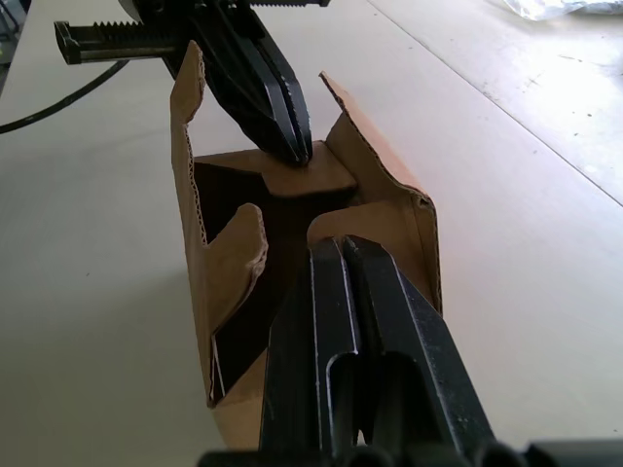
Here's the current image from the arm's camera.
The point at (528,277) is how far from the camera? 184 mm.
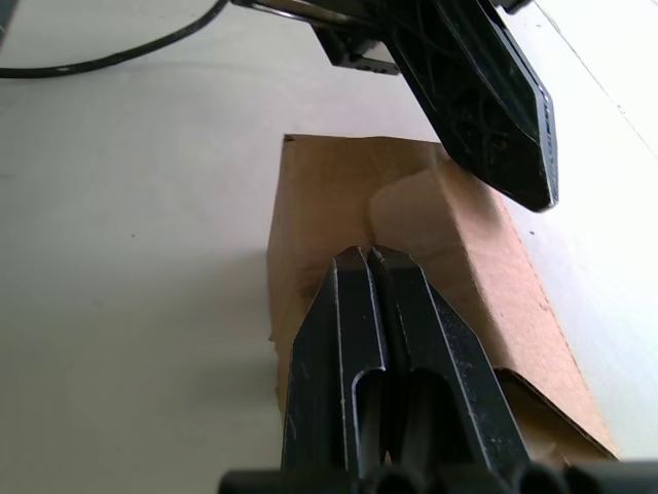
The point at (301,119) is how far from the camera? 207 mm.
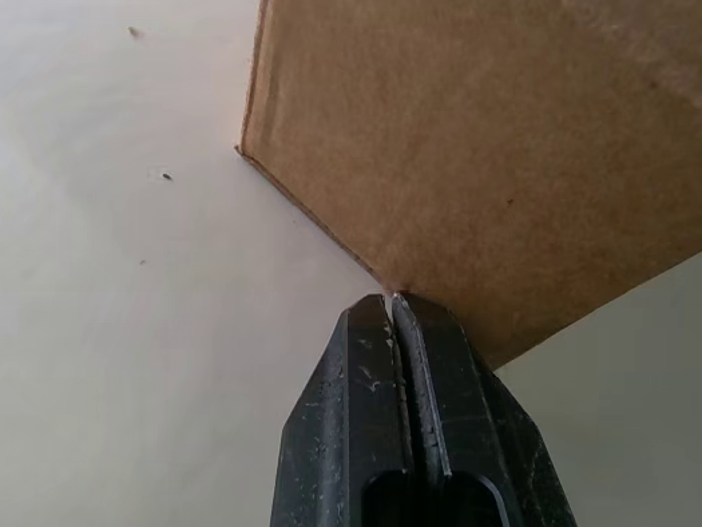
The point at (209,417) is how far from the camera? 86 mm.
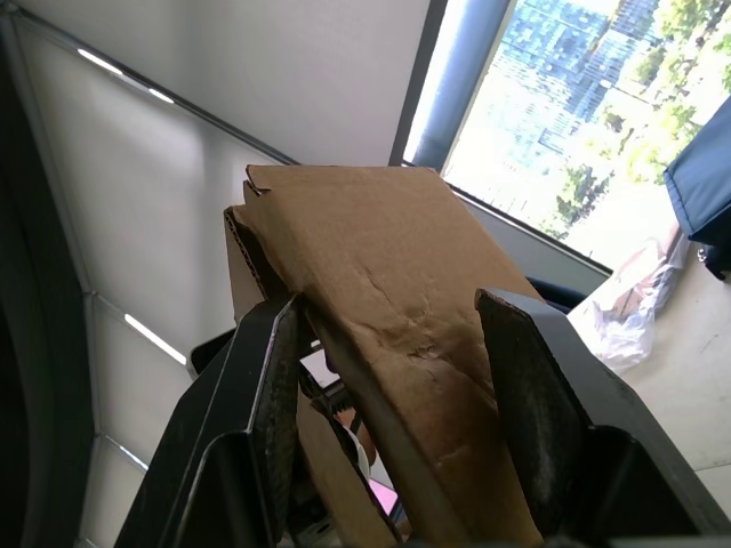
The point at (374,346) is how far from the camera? 91 mm.
